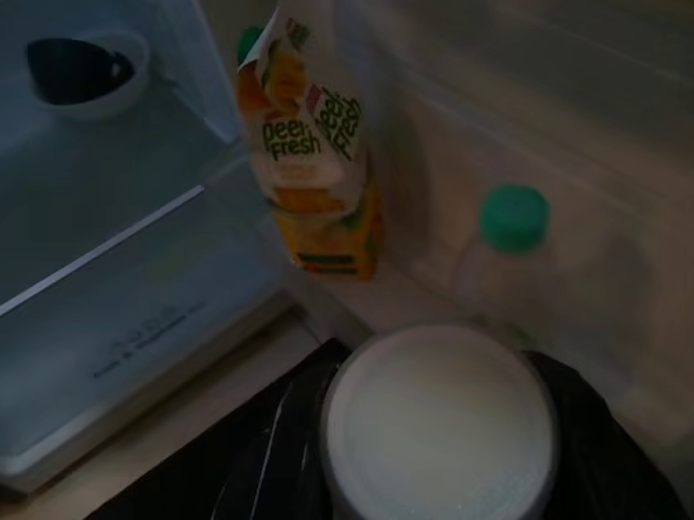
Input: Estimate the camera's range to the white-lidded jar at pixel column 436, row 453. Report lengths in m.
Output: 0.077 metres
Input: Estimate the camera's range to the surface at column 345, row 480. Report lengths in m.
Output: 0.076 metres
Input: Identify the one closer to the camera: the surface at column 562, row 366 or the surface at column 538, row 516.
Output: The surface at column 538, row 516
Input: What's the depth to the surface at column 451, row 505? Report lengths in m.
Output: 0.073 metres
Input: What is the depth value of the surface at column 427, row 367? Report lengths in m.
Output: 0.085 metres
